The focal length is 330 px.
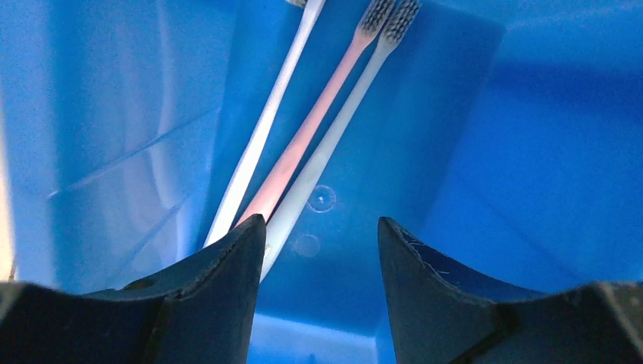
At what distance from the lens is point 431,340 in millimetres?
75

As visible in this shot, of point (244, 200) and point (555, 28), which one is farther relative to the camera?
point (244, 200)

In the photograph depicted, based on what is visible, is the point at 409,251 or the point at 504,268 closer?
the point at 409,251

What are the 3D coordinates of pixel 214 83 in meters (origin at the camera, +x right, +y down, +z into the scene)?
(-0.052, -0.047, 0.154)

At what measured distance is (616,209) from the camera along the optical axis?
100 mm

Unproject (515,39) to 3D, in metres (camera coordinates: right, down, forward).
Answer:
(0.087, -0.065, 0.147)

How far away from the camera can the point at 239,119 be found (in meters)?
0.17

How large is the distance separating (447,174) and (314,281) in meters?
0.10

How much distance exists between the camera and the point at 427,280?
0.08m

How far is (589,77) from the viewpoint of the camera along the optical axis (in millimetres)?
111

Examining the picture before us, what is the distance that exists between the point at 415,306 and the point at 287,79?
0.375 feet

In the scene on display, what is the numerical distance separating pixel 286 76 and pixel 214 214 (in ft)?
0.28

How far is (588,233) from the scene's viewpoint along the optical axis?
0.352ft

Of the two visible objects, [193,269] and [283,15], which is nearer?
[193,269]

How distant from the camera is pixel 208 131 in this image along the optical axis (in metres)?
0.17

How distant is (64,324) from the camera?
3.9cm

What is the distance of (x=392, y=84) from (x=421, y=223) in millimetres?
83
